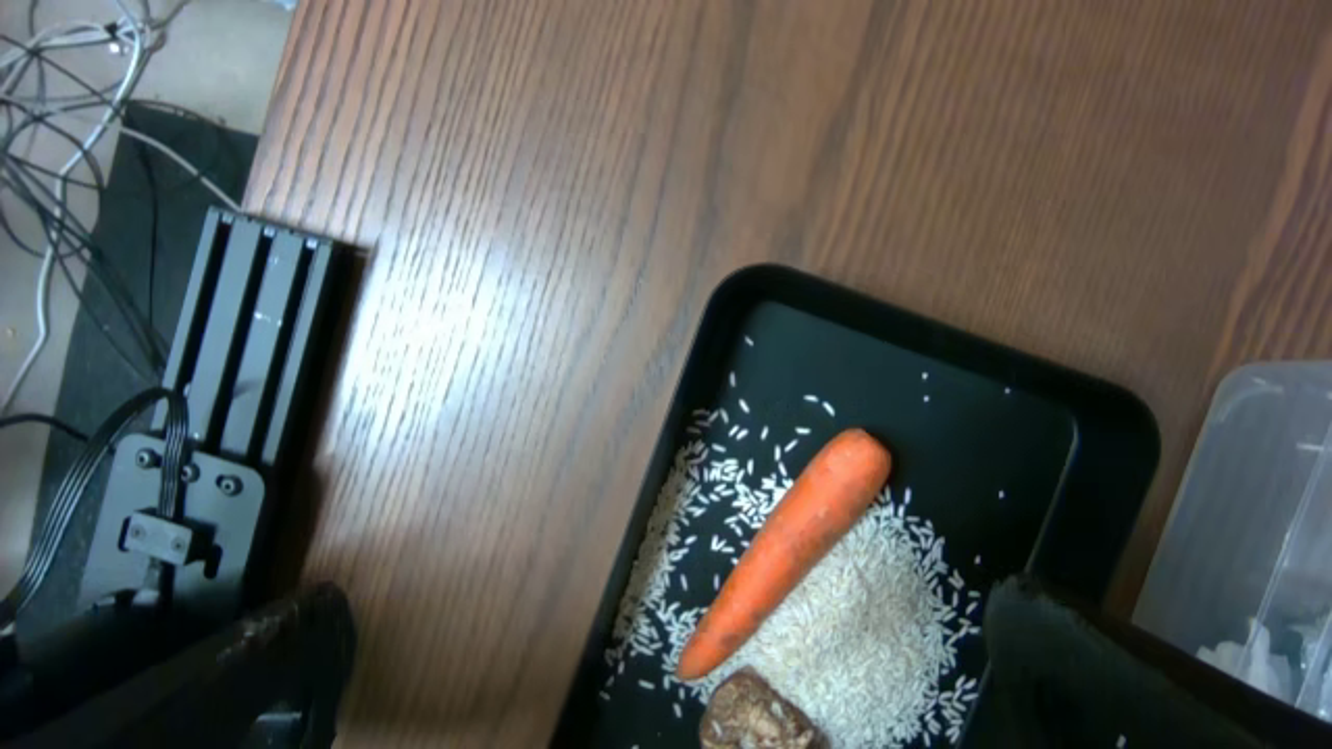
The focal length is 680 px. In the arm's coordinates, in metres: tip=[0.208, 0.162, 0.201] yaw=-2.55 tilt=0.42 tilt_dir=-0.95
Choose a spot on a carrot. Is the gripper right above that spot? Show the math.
Carrot: at (829, 496)
Going straight down, the gripper lands at: (674, 437)
Gap right in the image ~ 0.064 m
Gap up in the image ~ -0.021 m
Image right, in the arm's axes = (cos(yaw), sin(yaw)) = (cos(-2.55), sin(-2.55)) = (-0.830, -0.558)
Image up, in the arm's axes = (-sin(yaw), cos(yaw)) = (0.558, -0.830)
Move = gap right * image right + gap up * image up = 0.064 * (-0.830, -0.558) + (-0.021) * (0.558, -0.830) = (-0.065, -0.018) m
Goal = tip + move = (0.208, 0.162) + (-0.065, -0.018) = (0.143, 0.144) m
Length of the move = sqrt((-0.065)**2 + (-0.018)**2) = 0.067 m
Lined up (within 0.02 m)? 0.067 >= 0.02, so no
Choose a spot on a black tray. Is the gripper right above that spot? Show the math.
Black tray: at (1025, 446)
Going straight down, the gripper lands at: (674, 437)
Gap right in the image ~ 0.156 m
Gap up in the image ~ -0.003 m
Image right, in the arm's axes = (cos(yaw), sin(yaw)) = (cos(-2.55), sin(-2.55)) = (-0.830, -0.558)
Image up, in the arm's axes = (-sin(yaw), cos(yaw)) = (0.558, -0.830)
Move = gap right * image right + gap up * image up = 0.156 * (-0.830, -0.558) + (-0.003) * (0.558, -0.830) = (-0.131, -0.085) m
Goal = tip + move = (0.208, 0.162) + (-0.131, -0.085) = (0.077, 0.077) m
Length of the move = sqrt((-0.131)**2 + (-0.085)**2) = 0.156 m
Lined up (within 0.02 m)? 0.156 >= 0.02, so no
